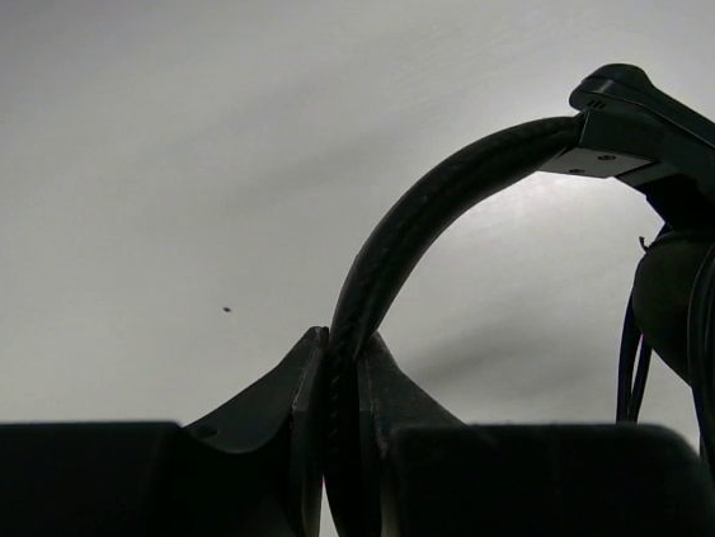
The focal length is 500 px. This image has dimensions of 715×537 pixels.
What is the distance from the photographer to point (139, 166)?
0.376 metres

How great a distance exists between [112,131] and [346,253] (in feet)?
0.689

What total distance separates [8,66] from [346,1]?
0.284 m

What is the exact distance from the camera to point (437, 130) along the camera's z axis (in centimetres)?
33.7

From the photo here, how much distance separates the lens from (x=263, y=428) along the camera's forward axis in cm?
7.6

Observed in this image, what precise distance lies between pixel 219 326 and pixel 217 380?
37 millimetres

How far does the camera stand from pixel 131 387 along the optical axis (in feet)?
1.159

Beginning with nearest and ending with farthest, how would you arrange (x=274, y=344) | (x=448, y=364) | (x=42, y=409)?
1. (x=448, y=364)
2. (x=274, y=344)
3. (x=42, y=409)

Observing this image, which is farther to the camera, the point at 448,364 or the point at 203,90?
the point at 203,90

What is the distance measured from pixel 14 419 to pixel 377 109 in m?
0.351

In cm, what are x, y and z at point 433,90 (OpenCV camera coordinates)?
(5.2, -12.1, 34.1)

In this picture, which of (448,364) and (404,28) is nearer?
(448,364)

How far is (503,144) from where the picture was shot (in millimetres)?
127

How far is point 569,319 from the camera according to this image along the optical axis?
0.999 feet

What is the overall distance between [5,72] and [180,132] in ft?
0.565

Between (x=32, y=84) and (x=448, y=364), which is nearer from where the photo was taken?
(x=448, y=364)

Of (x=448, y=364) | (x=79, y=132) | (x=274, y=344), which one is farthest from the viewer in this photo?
(x=79, y=132)

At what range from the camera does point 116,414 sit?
35.3 cm

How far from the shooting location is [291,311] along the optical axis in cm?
33.9

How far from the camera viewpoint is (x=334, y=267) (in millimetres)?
337

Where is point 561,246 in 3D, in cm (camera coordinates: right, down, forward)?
(12.9, -1.4, 31.1)

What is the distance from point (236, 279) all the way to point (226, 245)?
26mm

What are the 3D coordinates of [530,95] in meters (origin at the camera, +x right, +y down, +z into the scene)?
(0.114, -0.114, 0.328)
